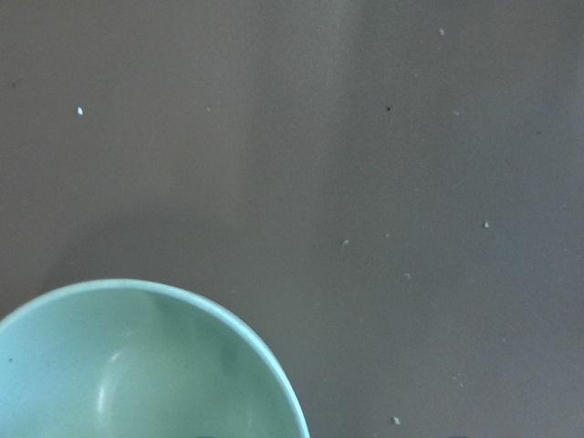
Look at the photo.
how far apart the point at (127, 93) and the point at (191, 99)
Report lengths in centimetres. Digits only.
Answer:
3.2
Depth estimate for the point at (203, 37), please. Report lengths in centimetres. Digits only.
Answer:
20.4
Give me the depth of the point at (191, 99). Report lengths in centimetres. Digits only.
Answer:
20.4
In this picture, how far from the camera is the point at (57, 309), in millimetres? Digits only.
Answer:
162
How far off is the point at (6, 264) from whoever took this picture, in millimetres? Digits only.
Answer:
207
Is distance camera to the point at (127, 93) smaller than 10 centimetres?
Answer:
No
